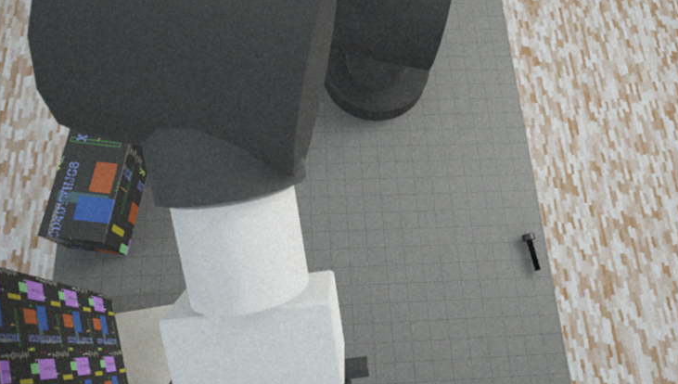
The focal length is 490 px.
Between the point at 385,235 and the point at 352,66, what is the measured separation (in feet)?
0.691

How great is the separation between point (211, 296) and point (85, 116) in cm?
10.3

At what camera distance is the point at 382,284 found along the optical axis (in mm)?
579

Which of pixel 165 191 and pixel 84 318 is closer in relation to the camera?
pixel 165 191

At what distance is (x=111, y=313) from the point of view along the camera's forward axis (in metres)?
0.540

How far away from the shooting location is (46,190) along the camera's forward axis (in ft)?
4.350

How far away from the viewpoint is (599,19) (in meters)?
1.606

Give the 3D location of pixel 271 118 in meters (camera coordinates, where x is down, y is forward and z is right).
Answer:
(-0.031, 0.207, -0.029)

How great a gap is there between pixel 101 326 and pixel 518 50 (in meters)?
1.450

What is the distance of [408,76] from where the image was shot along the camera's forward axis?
626 millimetres

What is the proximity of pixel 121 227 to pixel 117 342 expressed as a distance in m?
0.125

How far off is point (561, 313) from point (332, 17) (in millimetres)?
1270

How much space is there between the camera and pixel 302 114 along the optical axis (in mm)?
222

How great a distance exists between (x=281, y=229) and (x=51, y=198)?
384mm

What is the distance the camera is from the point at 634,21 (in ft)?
5.289

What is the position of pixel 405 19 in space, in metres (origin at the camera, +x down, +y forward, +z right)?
(-0.173, 0.490, 0.067)

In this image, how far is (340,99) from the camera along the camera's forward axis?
620mm

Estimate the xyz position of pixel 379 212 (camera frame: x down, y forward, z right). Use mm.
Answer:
(26, 605, 50)

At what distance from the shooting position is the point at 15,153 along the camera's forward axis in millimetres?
1352
